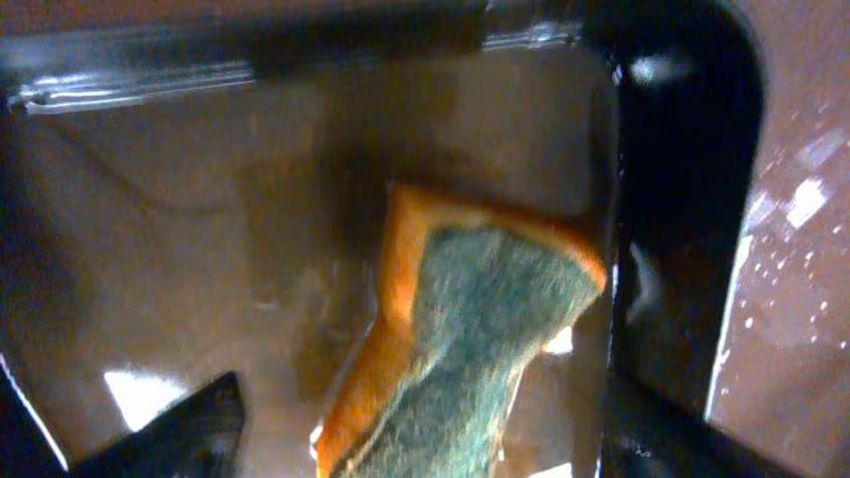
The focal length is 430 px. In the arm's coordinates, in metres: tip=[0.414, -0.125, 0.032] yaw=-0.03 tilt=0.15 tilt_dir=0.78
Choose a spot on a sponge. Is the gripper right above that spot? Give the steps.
Sponge: at (494, 276)
Where the gripper would land: (422, 391)
Gap right in the image ≈ 0.016 m
Gap up in the image ≈ 0.025 m
Image right, in the arm's axes = (cos(yaw), sin(yaw)) = (cos(-0.03), sin(-0.03)) = (1.000, -0.030)
Image up, in the arm's axes = (-sin(yaw), cos(yaw)) = (0.030, 1.000)
Move = gap right × image right + gap up × image up = 0.016 × (1.000, -0.030) + 0.025 × (0.030, 1.000) = (0.017, 0.025) m
New position = tip + move = (0.414, -0.125) + (0.017, 0.025) = (0.431, -0.100) m
Length of the move = √(0.017² + 0.025²) = 0.030 m
Lined up (within 0.02 m)? 0.030 ≥ 0.02, so no
